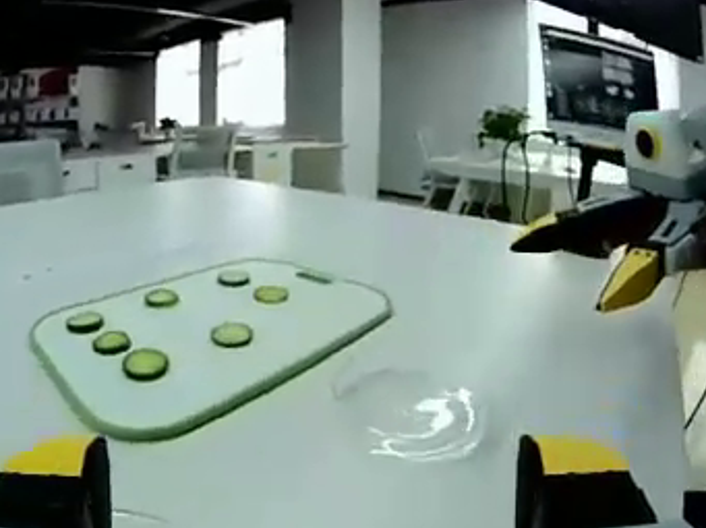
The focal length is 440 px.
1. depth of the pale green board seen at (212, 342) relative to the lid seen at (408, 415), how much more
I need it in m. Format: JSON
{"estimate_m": 0.06}
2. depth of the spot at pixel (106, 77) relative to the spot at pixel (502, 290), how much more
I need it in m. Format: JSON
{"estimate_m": 4.58}
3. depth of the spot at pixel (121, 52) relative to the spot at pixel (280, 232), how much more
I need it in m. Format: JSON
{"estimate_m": 4.45}
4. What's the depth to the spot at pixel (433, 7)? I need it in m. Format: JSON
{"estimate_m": 4.62}
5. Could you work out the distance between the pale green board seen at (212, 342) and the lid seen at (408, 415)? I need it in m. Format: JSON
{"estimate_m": 0.15}
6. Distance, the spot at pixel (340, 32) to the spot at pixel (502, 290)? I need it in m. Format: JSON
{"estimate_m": 4.35}
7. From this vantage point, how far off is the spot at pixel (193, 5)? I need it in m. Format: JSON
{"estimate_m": 4.60}
